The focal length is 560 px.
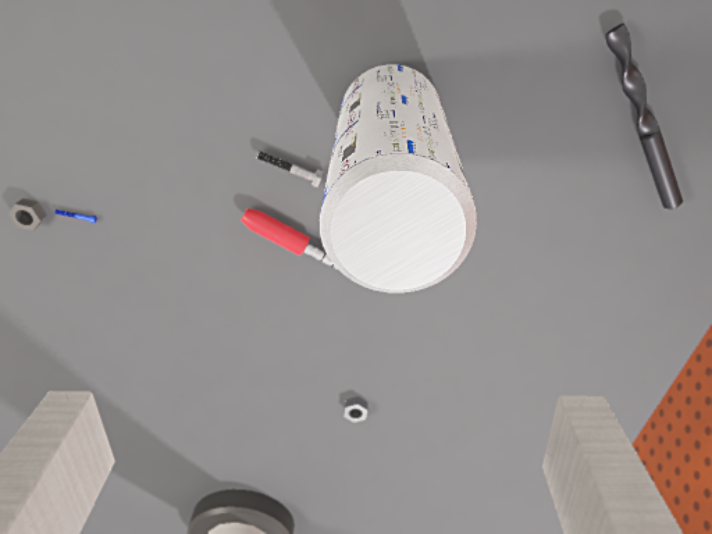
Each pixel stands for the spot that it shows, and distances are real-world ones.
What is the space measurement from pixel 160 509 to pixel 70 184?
1.007 ft

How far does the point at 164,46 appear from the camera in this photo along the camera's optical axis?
0.29 meters

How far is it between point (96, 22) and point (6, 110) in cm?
7.6

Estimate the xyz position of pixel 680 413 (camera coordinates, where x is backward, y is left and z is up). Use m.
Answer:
(-0.785, -0.453, -0.205)

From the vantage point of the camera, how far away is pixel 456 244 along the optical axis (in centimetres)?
18.8

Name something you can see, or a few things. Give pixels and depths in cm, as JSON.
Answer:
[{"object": "plug", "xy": [282, 235], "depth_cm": 32.9}, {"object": "bolt", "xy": [294, 168], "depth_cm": 31.1}, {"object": "can", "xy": [395, 185], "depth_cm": 17.8}, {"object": "nut", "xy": [22, 219], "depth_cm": 33.8}]

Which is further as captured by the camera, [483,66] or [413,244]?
[483,66]

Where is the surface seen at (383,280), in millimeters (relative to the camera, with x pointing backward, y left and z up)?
(-197, -9, -5)

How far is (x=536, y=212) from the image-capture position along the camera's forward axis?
1.077 ft

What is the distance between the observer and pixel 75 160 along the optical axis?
321 millimetres

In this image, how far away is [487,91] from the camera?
29.3cm

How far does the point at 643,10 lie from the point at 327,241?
203 millimetres

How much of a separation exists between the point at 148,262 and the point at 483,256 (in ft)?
0.69

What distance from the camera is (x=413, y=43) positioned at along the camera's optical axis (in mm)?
282

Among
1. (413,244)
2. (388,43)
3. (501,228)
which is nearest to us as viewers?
(413,244)

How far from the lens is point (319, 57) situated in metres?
0.29

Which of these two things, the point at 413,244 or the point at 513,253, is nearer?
the point at 413,244

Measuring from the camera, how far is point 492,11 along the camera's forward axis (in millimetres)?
273
